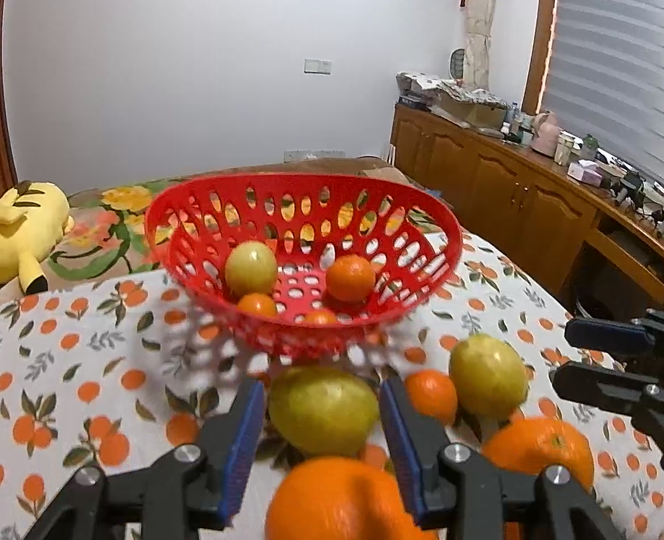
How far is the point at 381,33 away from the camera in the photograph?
1.877 meters

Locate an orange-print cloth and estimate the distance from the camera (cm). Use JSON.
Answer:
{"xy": [62, 374], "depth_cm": 21.6}

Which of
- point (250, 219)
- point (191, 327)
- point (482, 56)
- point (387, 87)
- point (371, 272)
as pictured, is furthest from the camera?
point (387, 87)

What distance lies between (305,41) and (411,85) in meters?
0.733

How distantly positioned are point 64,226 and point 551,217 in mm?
1844

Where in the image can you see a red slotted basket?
(434,239)

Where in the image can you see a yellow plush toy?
[22, 228]

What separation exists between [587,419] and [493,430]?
0.118 m

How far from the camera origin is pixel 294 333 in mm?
193

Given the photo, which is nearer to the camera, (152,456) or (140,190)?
(152,456)

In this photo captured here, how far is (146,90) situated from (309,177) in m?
1.817

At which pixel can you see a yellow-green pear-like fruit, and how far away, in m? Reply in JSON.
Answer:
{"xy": [321, 409], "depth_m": 0.179}

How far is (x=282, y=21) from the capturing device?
1634mm

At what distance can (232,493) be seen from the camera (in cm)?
7.0

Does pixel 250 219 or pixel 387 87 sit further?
pixel 387 87

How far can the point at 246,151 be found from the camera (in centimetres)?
205.3

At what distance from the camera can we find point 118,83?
1.460 meters

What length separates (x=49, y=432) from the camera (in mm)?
172

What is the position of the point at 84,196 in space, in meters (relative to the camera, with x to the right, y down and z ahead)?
(-0.917, -0.295, 1.038)

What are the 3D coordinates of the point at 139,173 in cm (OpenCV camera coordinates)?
(-116.1, -60.5, 182.1)

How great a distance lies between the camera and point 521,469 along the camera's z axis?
136mm
